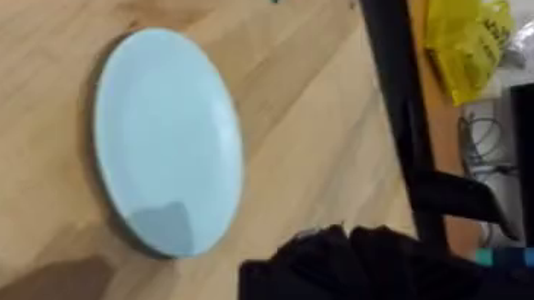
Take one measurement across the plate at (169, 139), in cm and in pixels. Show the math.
Actual size ≈ 11.4 cm
Opposite edges: (164, 29), (164, 258)
Apparent size = 258 − 29 = 229 px
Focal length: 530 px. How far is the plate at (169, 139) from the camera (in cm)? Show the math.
Depth = focal length × actual size / apparent size = 530 × 11.4 / 229 = 26.4 cm
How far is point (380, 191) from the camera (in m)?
0.577
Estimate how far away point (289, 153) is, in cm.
39.3
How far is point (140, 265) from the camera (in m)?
0.248
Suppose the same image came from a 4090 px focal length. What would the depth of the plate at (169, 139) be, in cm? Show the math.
Depth = focal length × actual size / apparent size = 4090 × 11.4 / 229 = 203.6 cm
